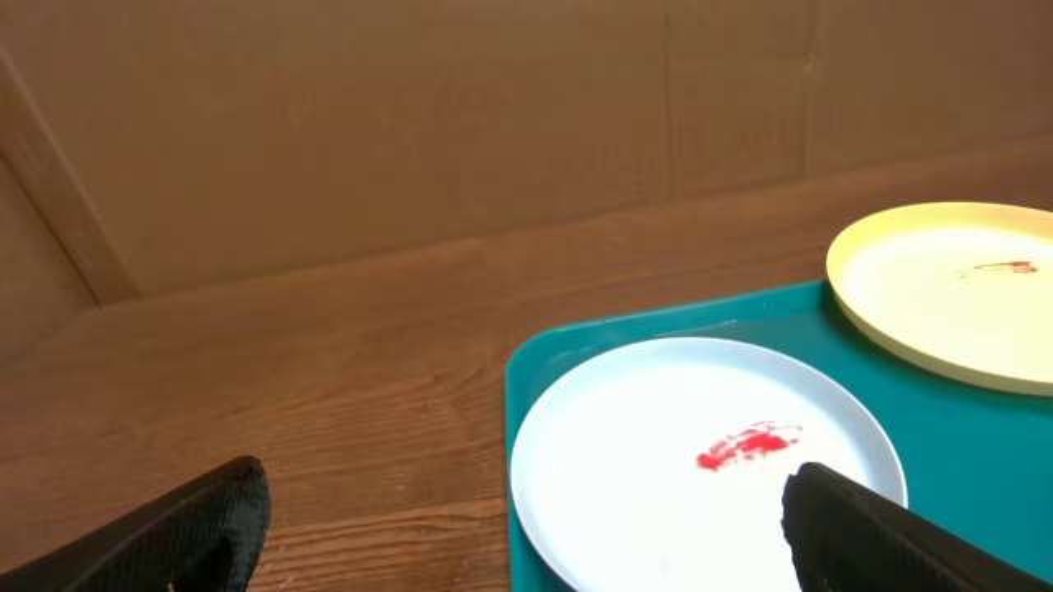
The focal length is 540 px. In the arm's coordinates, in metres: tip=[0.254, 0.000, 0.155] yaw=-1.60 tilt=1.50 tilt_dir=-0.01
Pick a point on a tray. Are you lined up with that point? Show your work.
Tray: pixel (543, 356)
Where the gripper would land, going straight down: below the image
Offset right in the image ≈ -0.015 m
Offset up in the image ≈ 0.246 m
Image right, in the arm's axes = (cos(yaw), sin(yaw)) = (cos(-1.60), sin(-1.60)) = (-0.029, -1.000)
Image up, in the arm's axes = (-sin(yaw), cos(yaw)) = (1.000, -0.029)
Move = offset right × image right + offset up × image up = -0.015 × (-0.029, -1.000) + 0.246 × (1.000, -0.029) = (0.246, 0.008) m
New position = tip + move = (0.254, 0.000) + (0.246, 0.008) = (0.500, 0.008) m
Distance to move = √(0.246² + 0.008²) = 0.246 m
Lined up (within 0.02 m)? 0.246 ≥ 0.02, so no
